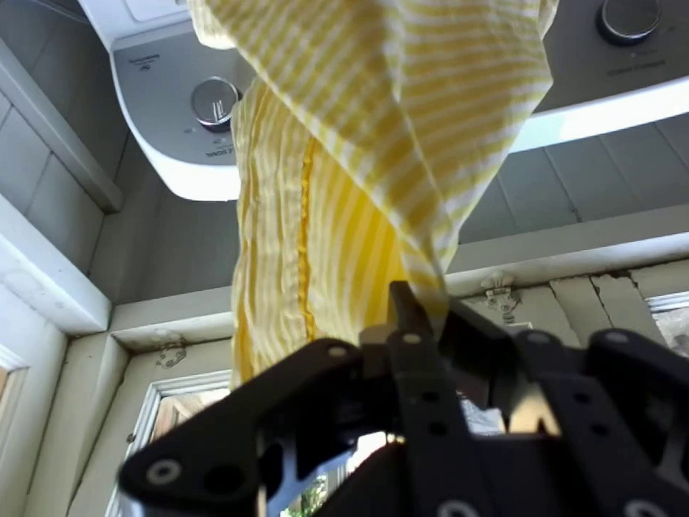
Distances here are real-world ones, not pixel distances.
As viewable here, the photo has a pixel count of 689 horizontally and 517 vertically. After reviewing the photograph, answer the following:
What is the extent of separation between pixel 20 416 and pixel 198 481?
66.1cm

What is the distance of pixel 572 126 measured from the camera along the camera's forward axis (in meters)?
0.523

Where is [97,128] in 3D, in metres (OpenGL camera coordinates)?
(-0.411, 0.216, -0.863)

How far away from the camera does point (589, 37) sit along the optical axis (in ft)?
1.642

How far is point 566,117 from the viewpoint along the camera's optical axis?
0.510 m

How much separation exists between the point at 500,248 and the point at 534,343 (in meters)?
0.583

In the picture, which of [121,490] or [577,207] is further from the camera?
[577,207]

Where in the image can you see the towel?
(376, 86)

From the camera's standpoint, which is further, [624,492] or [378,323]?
[378,323]

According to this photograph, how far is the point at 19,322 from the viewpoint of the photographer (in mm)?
624

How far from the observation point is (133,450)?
65.3cm

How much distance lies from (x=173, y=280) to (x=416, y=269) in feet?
2.358

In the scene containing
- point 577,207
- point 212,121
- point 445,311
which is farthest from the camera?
point 577,207

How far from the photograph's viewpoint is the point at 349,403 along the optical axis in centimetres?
12.1

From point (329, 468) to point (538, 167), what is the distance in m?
0.761

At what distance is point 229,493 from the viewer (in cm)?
8.6

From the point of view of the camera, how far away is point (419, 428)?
0.291ft

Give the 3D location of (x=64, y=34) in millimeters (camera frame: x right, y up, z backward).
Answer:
(-441, 353, -814)
